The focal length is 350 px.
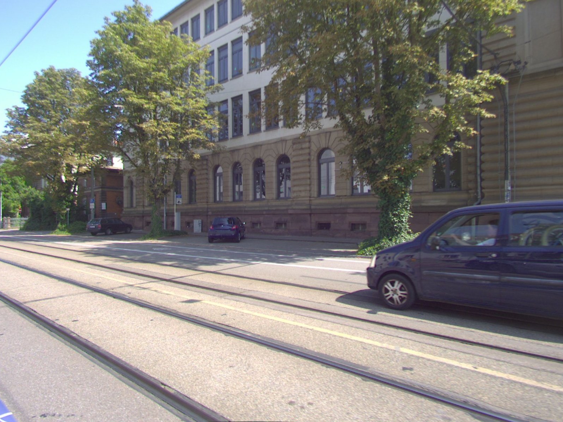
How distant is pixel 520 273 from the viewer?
4616 millimetres

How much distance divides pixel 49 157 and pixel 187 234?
1445 cm

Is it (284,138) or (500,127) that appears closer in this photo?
(500,127)

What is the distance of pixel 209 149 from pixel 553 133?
754 inches

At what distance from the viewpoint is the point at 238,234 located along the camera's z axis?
63.5 feet

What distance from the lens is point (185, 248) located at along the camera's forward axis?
15.4m

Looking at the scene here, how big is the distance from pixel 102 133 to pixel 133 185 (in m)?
16.8

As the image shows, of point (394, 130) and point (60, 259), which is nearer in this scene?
point (60, 259)

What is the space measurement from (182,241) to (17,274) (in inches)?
468

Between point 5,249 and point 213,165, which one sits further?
point 213,165

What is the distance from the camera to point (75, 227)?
32.2 meters

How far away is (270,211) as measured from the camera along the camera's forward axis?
23.9 m

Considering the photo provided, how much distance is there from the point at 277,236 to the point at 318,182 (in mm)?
4191

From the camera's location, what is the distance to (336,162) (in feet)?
69.3

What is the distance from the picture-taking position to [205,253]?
13.2m

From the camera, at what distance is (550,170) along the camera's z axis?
14873mm

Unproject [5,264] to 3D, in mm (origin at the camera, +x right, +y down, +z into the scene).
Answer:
(-8062, 1514, 9691)

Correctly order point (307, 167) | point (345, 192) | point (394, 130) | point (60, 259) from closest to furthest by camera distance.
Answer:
point (60, 259) → point (394, 130) → point (345, 192) → point (307, 167)

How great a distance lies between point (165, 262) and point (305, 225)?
1257 centimetres

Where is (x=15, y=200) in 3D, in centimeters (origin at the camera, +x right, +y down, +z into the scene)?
(-3970, -143, 4958)

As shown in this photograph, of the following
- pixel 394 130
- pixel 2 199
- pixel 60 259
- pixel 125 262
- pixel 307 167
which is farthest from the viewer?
pixel 2 199

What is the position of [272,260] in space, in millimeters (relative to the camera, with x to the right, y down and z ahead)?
(-293, 1516, 11050)

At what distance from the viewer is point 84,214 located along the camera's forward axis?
45.8 meters
